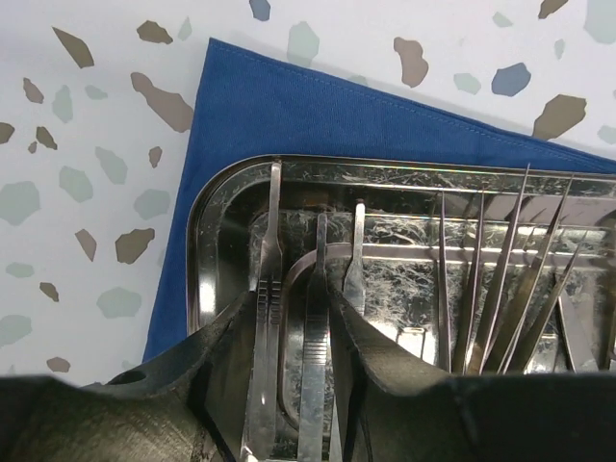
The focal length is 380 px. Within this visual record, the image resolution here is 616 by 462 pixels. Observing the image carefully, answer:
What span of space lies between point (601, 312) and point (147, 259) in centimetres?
19.8

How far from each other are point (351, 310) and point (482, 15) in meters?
0.125

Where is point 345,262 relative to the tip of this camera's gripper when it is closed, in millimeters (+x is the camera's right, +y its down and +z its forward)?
(21, -13, 10)

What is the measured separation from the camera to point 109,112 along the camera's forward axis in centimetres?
15.0

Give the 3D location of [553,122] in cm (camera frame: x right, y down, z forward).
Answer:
(9.9, -4.6, 15.3)

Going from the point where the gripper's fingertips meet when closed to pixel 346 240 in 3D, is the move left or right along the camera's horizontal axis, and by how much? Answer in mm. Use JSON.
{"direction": "right", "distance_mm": 22}

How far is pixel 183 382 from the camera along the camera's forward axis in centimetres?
6.7

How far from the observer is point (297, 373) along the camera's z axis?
0.165 m

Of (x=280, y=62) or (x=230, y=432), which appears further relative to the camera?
(x=280, y=62)

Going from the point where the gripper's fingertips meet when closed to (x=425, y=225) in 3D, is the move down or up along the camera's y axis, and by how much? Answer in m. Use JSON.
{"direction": "up", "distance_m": 0.028}

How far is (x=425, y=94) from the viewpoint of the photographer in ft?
0.493

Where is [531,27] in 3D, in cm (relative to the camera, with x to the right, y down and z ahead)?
(8.5, -8.1, 14.6)

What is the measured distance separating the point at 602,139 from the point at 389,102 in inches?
3.64

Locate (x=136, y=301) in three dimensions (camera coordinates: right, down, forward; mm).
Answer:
(-79, 30, 166)

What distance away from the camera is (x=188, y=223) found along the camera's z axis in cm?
14.7

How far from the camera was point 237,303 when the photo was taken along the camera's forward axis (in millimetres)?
127

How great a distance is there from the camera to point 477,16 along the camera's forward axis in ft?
0.475

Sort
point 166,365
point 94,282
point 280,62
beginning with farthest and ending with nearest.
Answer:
point 94,282 > point 280,62 > point 166,365

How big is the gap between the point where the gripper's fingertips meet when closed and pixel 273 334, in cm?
2.3

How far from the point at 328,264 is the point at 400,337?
46mm

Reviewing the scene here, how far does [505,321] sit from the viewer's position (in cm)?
16.1

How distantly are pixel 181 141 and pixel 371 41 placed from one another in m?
0.086

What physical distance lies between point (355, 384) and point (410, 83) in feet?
0.400

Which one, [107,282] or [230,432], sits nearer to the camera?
[230,432]

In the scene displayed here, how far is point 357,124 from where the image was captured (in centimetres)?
14.4

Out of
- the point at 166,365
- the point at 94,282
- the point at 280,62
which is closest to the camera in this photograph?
the point at 166,365

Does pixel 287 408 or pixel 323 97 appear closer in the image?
pixel 323 97
